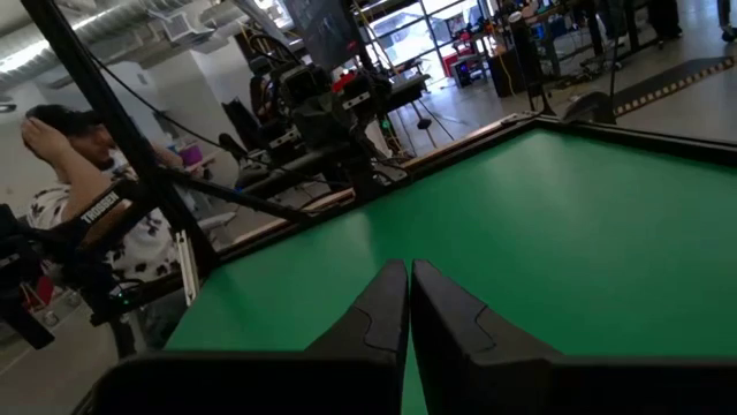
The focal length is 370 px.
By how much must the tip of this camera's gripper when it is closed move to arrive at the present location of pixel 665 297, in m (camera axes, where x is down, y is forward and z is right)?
(0.047, 0.162, 0.206)

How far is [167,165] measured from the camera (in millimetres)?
728

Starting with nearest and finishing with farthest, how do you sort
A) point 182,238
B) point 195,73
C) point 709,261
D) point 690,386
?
point 690,386 < point 709,261 < point 182,238 < point 195,73

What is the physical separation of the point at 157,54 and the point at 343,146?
4686 millimetres

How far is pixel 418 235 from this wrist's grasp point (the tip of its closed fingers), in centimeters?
42.6

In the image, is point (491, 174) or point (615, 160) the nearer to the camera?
point (615, 160)

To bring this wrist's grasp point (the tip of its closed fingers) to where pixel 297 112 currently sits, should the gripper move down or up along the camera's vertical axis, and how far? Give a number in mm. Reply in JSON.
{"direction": "up", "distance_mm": 161}

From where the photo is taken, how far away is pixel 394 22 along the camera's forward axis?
438.9cm

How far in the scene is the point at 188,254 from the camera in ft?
2.396

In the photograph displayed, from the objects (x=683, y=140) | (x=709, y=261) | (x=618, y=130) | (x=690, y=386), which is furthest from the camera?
(x=618, y=130)

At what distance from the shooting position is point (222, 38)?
456.0 centimetres

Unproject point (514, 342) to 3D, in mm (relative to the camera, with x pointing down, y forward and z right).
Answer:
(22, 60, 23)

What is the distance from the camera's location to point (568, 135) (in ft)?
2.089

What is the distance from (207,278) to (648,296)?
71.8 cm

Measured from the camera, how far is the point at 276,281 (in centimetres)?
58.8

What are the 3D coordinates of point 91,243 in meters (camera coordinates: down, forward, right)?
(0.077, 0.810, -0.614)

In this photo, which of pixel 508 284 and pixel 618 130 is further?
pixel 618 130

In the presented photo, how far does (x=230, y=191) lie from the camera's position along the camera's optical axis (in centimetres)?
76.6

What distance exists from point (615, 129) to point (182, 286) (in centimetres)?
86.1

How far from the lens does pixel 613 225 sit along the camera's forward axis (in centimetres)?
37.1

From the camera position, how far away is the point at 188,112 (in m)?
4.511

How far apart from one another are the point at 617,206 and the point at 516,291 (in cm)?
16.0

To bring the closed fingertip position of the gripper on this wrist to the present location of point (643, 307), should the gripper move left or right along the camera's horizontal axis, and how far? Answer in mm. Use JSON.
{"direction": "right", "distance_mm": 191}

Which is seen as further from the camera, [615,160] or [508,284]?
[615,160]

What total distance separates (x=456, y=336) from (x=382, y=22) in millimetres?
4840

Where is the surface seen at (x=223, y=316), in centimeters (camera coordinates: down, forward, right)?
(16.1, 55.5, -22.0)

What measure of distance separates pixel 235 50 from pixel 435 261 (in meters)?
5.015
